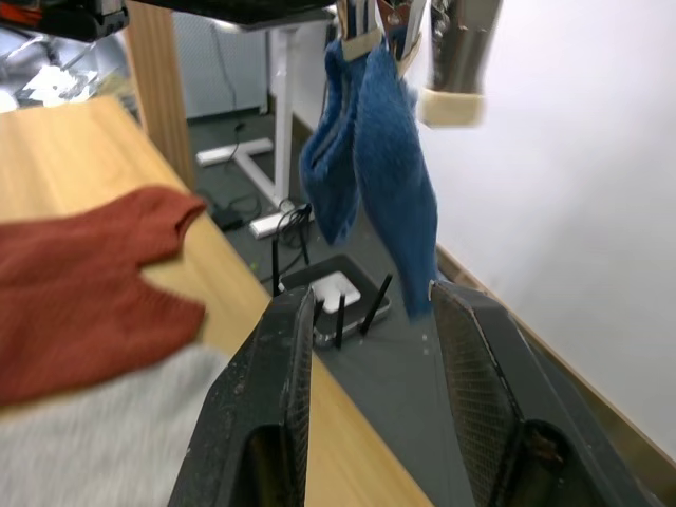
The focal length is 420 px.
Of pixel column 53, row 169 and pixel column 217, row 419, the lower depth value goes to pixel column 217, row 419.
From the lens, pixel column 41, row 227 is about 34.3 centimetres away.
Comparing pixel column 157, row 137 with pixel column 282, row 62, the nearer to the camera is pixel column 157, row 137.
